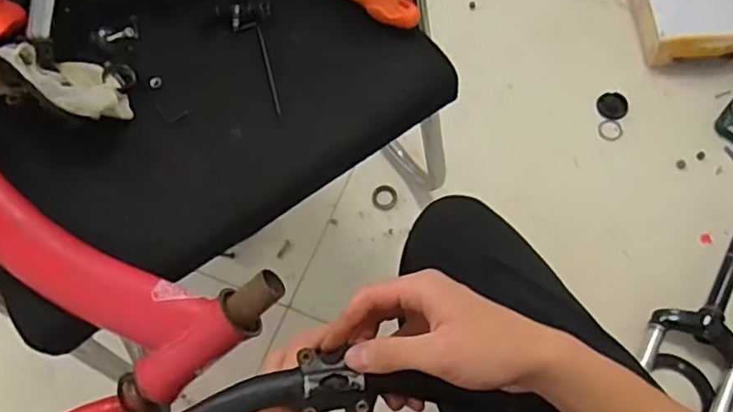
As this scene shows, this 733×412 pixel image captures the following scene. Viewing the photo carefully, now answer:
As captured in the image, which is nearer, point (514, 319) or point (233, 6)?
point (514, 319)

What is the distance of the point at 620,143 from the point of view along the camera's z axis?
1.099m

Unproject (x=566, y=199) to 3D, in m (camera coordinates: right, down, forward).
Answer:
(0.348, -0.011, 1.070)

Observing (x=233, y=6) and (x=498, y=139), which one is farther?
(x=498, y=139)

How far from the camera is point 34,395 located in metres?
0.943

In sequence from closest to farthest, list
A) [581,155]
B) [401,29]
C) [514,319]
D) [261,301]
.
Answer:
[514,319] < [261,301] < [401,29] < [581,155]

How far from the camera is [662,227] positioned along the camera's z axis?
1.037 m

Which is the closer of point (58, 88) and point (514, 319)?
point (514, 319)

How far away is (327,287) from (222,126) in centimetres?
48.7

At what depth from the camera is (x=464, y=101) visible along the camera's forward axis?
114.6 centimetres

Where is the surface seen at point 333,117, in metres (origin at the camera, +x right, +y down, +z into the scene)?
(-0.033, -0.090, 0.624)

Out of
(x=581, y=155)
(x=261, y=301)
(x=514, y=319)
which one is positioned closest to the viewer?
(x=514, y=319)

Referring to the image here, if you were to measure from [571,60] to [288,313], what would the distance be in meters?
0.695

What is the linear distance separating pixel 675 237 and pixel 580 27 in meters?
0.434

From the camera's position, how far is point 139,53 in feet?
2.167

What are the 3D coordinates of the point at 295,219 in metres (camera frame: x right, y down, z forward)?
(-0.120, 0.023, 1.053)

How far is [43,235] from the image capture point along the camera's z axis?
0.547 meters

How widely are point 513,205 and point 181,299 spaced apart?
70.4cm

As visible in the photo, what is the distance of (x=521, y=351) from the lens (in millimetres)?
369

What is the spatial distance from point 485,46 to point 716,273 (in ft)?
1.862

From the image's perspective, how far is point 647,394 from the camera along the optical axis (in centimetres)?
35.9

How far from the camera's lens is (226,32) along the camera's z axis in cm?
65.5

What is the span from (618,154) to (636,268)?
212 mm
